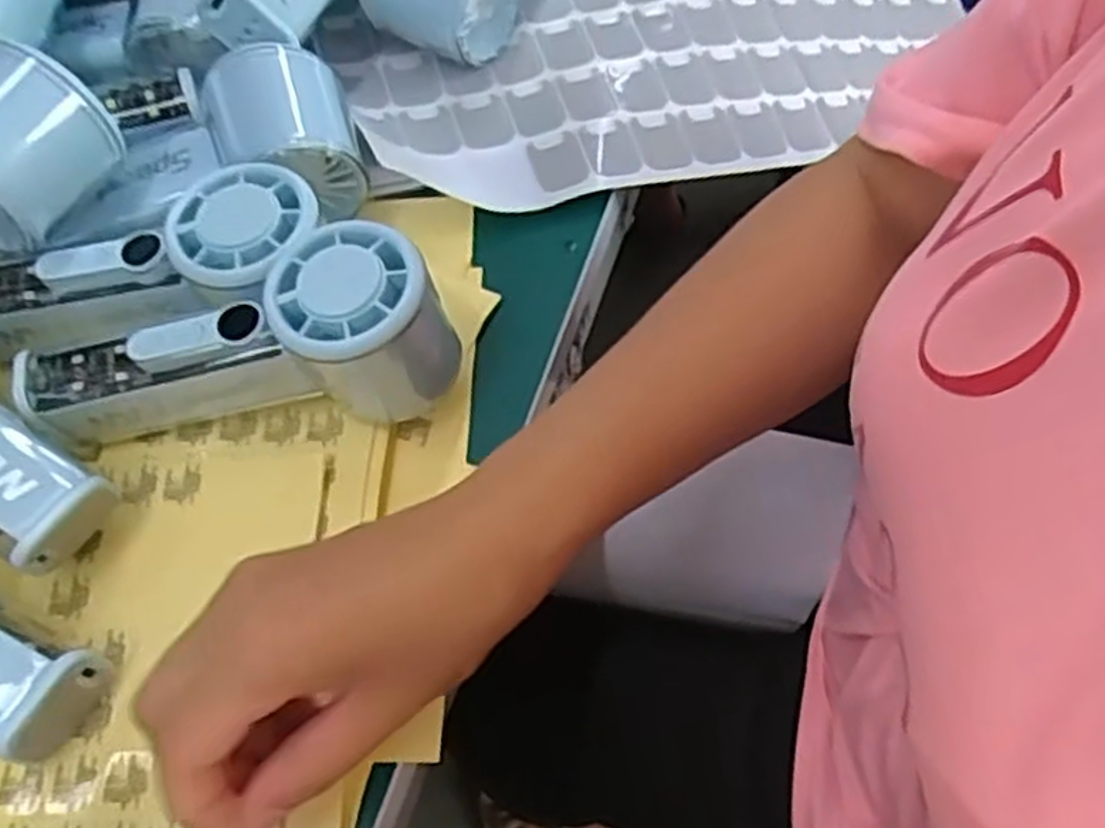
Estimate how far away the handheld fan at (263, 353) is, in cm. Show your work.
Edges: (39, 430), (427, 265)
Physical span: about 16.3 cm
Span in the image = sqrt((427 - 39)^2 + (430 - 265)^2) = 422 px
Focal length: about 900 px
Depth = focal length * physical span / span in the image = 900 * 16.3 / 422 = 34.8 cm
